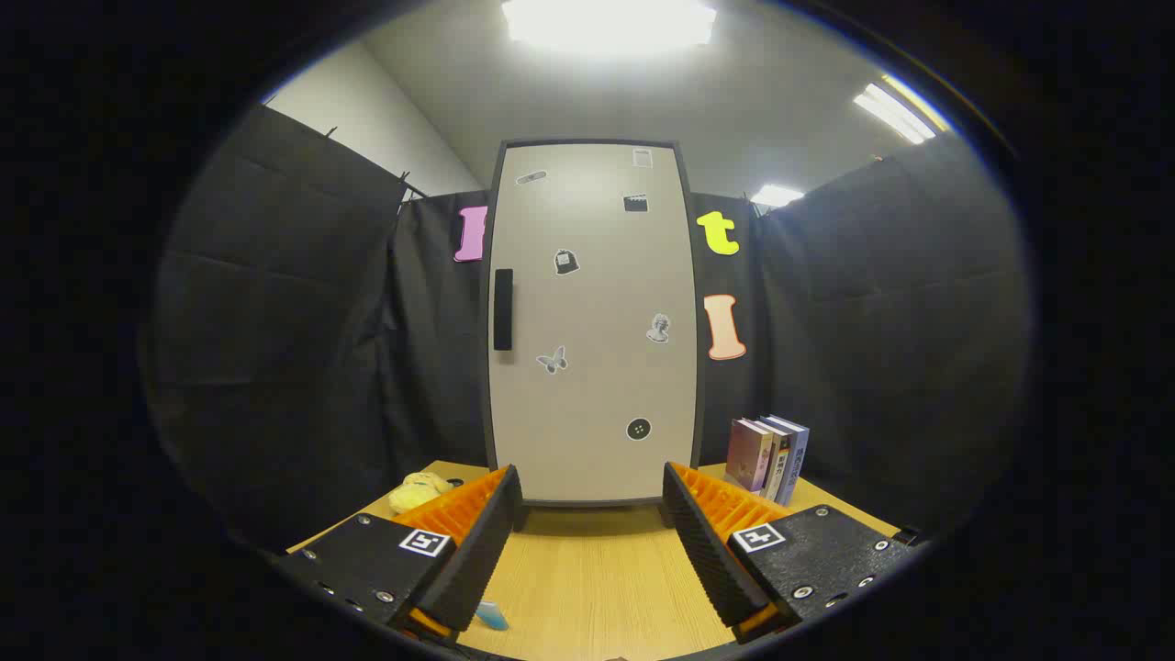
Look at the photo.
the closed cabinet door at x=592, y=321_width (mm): 333
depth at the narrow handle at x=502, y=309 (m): 0.441
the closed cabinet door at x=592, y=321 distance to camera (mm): 458
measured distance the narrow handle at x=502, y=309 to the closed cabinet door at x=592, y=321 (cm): 14.0
